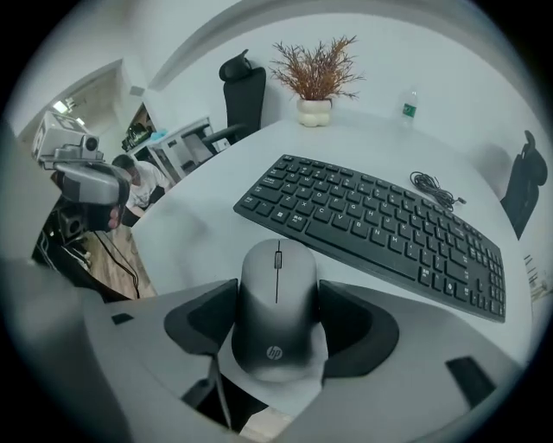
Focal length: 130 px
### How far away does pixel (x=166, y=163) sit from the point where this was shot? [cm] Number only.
158.3

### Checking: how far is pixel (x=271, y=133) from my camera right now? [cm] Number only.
33.7

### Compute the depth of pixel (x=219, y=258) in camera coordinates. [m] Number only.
0.127

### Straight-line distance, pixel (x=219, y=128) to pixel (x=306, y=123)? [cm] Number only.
124.5

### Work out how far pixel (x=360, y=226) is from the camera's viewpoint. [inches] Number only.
4.3

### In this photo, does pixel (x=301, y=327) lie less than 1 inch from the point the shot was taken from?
nope

